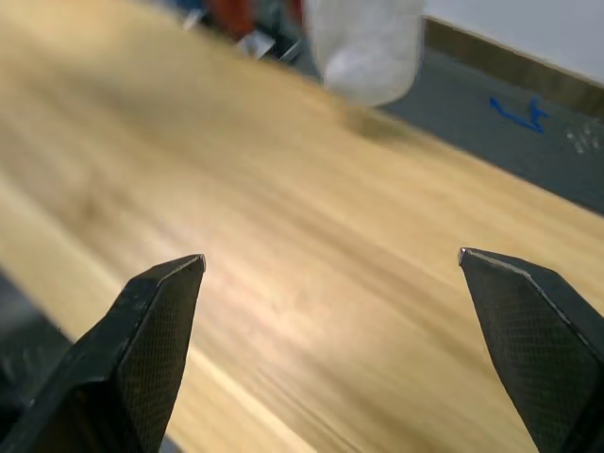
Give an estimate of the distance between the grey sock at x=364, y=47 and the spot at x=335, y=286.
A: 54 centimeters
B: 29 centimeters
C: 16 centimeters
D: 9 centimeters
C

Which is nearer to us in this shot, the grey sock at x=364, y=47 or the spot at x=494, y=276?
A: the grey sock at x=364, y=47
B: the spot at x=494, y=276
B

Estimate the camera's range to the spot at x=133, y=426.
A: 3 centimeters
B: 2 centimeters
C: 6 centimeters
C

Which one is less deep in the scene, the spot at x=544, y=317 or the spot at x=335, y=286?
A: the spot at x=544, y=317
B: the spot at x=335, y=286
A

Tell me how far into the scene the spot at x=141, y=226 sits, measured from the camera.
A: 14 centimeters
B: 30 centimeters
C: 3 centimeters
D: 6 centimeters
B

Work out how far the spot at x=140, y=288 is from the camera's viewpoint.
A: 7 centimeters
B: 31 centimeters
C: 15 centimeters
A

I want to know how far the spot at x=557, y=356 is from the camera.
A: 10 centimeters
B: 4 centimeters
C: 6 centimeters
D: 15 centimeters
C

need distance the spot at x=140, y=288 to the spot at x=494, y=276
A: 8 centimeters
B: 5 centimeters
A

